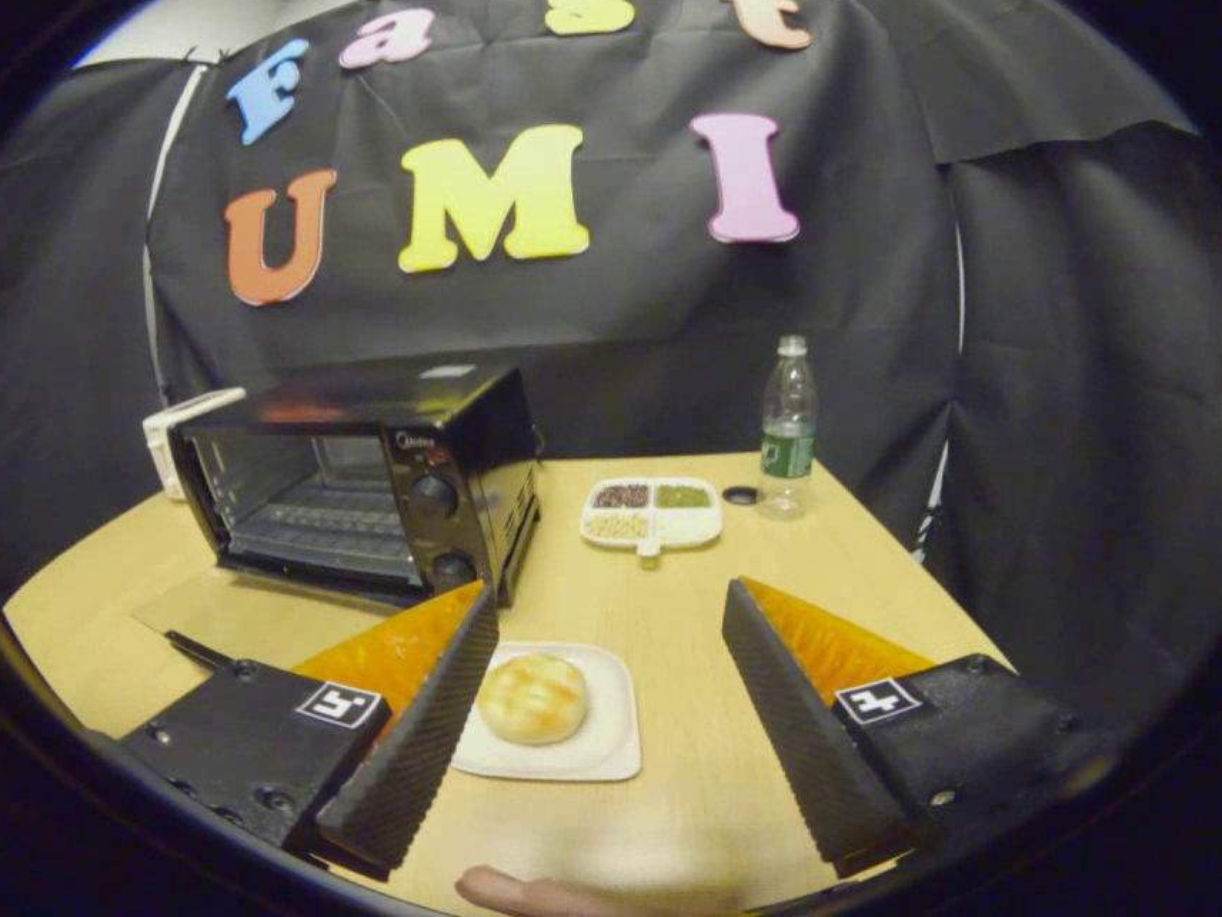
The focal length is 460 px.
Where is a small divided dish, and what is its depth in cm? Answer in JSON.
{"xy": [648, 514], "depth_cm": 50.9}
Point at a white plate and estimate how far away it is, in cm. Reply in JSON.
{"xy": [597, 754], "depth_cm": 20.0}
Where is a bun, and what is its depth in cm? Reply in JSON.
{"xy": [534, 693], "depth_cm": 21.1}
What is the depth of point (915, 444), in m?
0.792
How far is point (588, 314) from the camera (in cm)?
76.7
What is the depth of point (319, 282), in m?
0.749
